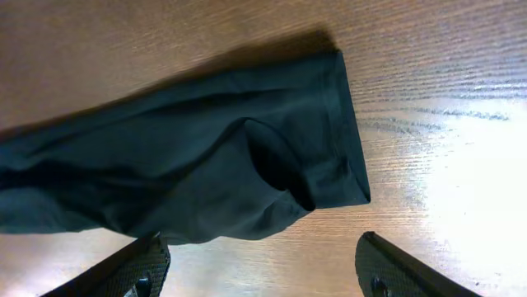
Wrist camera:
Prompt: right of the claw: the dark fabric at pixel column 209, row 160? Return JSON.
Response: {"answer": false}

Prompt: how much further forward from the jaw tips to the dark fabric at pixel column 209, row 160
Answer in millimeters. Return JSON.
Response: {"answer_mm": 131}

